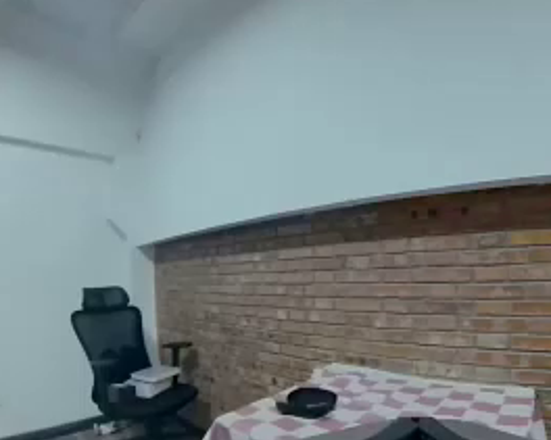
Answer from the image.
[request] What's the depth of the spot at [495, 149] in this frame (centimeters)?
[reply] Approx. 77.9 centimeters.
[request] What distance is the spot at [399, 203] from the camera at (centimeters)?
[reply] Approx. 114.9 centimeters.
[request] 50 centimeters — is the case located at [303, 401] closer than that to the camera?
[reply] No.
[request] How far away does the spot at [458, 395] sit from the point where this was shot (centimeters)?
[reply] Approx. 76.1 centimeters.
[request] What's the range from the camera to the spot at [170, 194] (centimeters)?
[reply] Approx. 230.5 centimeters.
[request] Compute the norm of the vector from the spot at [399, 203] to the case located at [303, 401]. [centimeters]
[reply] Approx. 78.4 centimeters.
